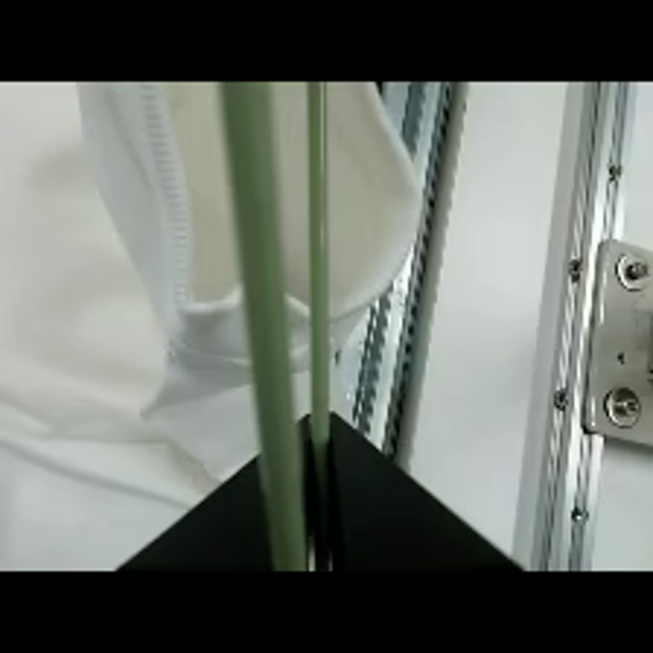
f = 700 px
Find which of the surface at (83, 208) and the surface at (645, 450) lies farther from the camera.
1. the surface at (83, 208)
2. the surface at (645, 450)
2. the surface at (645, 450)

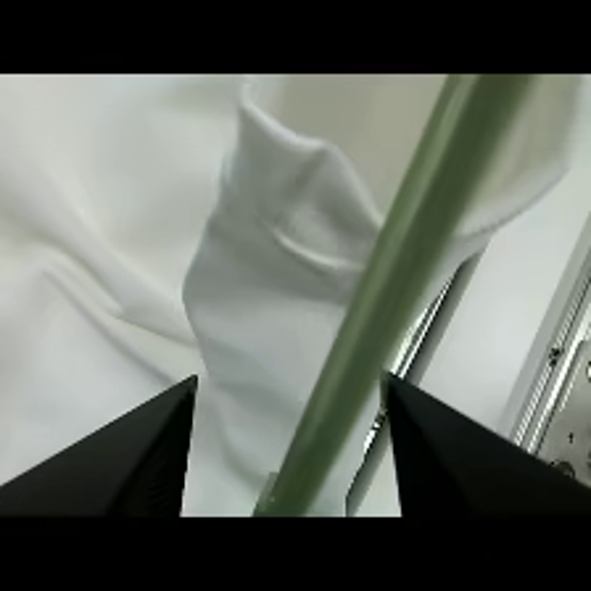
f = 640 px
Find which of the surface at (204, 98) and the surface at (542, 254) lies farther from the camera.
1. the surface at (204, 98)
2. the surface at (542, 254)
2. the surface at (542, 254)

